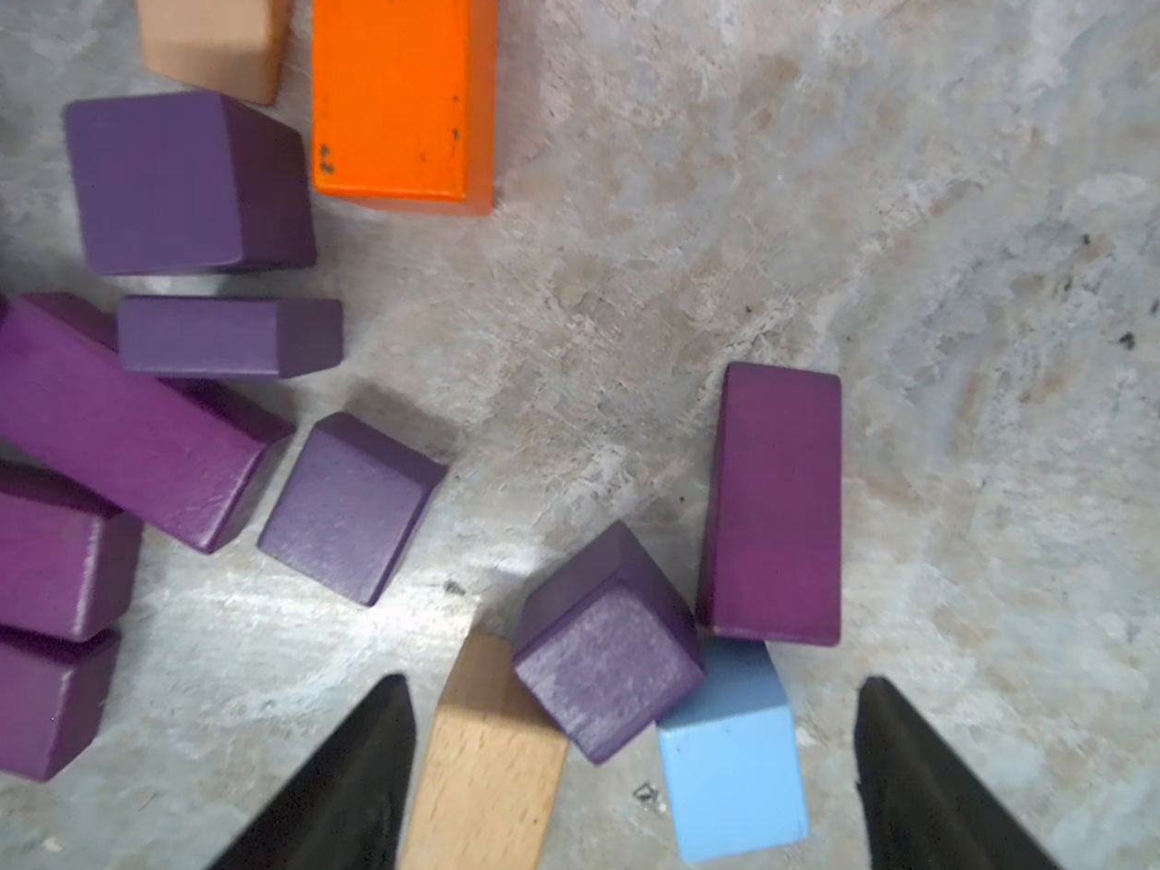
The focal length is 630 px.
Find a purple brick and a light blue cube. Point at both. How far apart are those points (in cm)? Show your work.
Purple brick: pixel (172, 450), depth ≈ 13.6 cm
Light blue cube: pixel (728, 739), depth ≈ 14.0 cm
Offset across the image ≈ 13.5 cm
Depth offset = 14.0 − 13.6 = 0.4 cm
Distance = √(offset across the image² + depth offset²) = √(13.5² + 0.4²) = 13.5 cm
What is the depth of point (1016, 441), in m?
0.165
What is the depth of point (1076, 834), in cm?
17.9
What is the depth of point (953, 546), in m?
0.167
